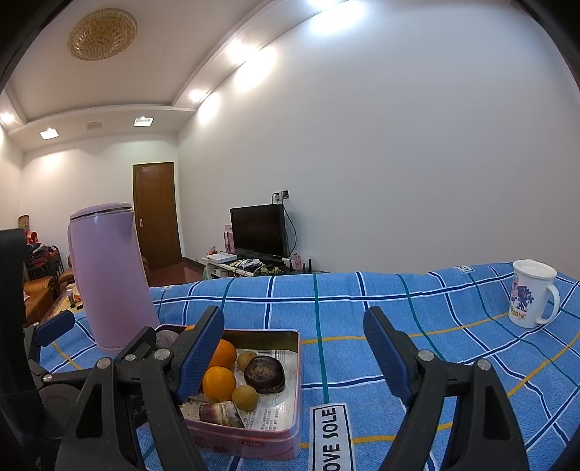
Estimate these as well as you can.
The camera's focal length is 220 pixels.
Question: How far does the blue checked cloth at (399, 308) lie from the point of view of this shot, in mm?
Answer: 323 millimetres.

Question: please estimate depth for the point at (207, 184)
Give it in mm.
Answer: 2896 millimetres.

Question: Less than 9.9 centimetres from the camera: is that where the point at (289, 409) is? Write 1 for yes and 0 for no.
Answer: 0

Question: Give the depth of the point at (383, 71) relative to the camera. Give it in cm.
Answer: 102.3 centimetres.

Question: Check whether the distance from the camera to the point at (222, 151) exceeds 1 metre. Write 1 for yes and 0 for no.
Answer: 1

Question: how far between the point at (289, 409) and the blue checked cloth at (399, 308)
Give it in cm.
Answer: 23.6 centimetres.

